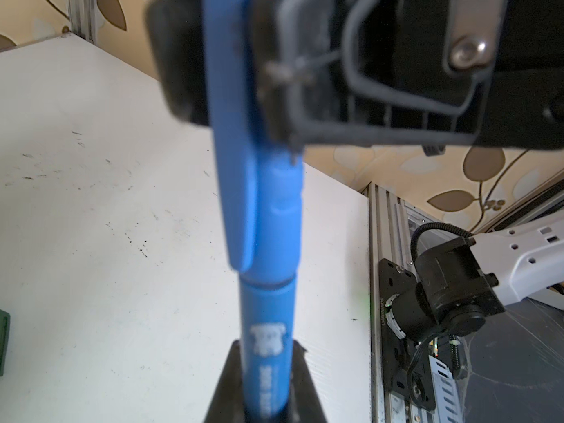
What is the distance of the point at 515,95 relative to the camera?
7.5 cm

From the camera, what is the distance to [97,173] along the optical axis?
36.1 cm

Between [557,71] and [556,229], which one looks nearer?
[557,71]

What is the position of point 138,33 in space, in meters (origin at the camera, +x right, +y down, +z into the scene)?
(-0.316, -0.365, 0.567)

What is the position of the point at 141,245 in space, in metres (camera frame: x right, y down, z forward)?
(-0.175, 0.038, 0.329)

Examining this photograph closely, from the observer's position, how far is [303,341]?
1.148 ft

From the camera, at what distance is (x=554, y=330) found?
0.593 meters

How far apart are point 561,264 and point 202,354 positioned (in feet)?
1.215

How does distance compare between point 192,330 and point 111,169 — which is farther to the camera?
point 111,169

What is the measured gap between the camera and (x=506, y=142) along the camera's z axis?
8.1cm

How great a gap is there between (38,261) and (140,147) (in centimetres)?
21.0

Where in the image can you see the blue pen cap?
[257, 193]

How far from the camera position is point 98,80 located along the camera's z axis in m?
0.473

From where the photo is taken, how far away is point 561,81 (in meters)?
0.072

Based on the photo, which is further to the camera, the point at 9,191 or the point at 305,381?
the point at 9,191

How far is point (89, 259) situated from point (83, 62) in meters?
0.400

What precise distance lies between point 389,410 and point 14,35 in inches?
31.62

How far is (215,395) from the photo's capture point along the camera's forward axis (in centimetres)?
7.0
